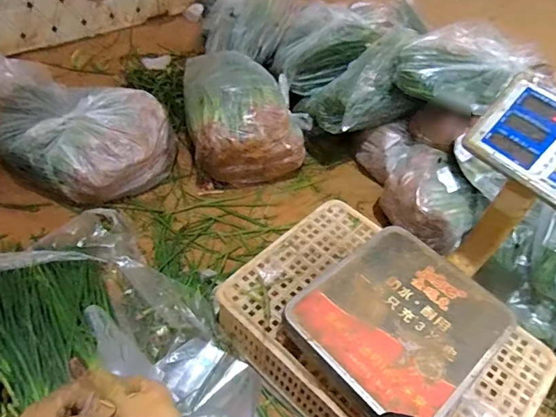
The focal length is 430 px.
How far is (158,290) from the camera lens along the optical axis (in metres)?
0.996

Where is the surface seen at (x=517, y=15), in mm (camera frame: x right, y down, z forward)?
(1213, -970, 2259)

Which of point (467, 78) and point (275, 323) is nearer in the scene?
point (275, 323)

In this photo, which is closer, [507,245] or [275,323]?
[275,323]

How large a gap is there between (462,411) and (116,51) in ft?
5.379

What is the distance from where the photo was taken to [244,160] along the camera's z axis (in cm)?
118.1

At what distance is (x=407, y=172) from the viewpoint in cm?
113.4

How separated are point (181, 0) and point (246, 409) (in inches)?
65.98

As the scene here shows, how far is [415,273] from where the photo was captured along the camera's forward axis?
81.0cm

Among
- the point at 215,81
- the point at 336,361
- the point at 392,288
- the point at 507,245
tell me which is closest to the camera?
the point at 336,361

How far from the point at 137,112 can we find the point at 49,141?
0.772 ft

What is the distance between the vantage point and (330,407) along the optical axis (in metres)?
0.750

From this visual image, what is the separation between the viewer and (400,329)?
0.725 metres

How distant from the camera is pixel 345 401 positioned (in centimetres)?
74.3

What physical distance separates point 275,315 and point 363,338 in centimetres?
18.8

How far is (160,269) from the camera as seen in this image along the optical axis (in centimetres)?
106.7

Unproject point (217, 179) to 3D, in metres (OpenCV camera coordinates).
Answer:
(-0.172, -0.080, 1.214)

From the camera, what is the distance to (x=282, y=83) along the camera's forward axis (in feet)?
4.355

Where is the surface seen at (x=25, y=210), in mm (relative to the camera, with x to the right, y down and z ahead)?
(-689, 9, 1170)

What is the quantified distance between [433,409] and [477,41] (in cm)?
91.3

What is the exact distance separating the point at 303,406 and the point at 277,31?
1.249m

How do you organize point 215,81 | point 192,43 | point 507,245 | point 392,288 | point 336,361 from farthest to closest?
point 192,43 → point 215,81 → point 507,245 → point 392,288 → point 336,361
